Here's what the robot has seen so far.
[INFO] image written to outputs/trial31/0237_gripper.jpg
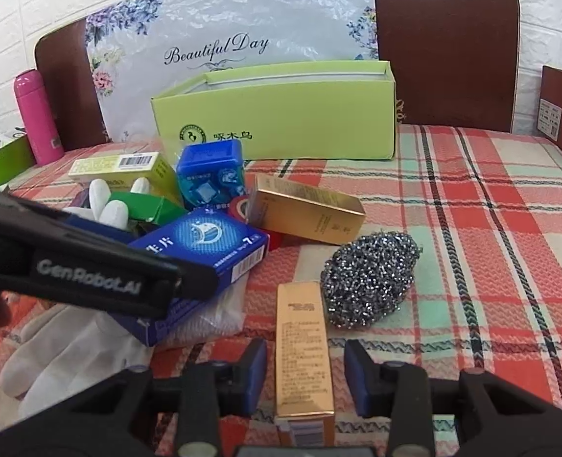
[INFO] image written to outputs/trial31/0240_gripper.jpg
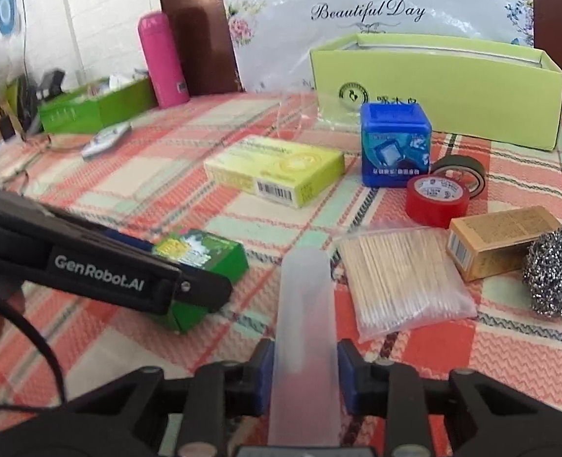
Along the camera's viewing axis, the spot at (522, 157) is 0.300 m out.
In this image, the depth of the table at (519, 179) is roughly 0.272 m.
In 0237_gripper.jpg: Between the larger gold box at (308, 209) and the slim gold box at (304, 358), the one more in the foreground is the slim gold box.
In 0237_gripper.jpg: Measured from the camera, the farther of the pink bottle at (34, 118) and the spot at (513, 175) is the pink bottle at (34, 118).
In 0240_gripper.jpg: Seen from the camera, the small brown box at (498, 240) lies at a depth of 0.180 m.
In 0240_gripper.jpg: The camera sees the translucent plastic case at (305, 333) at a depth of 0.140 m.
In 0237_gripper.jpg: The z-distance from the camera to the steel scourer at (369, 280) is 0.185 m.
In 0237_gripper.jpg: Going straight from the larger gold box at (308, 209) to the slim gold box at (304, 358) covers 0.121 m.
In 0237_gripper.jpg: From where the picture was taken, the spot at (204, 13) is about 0.472 m away.
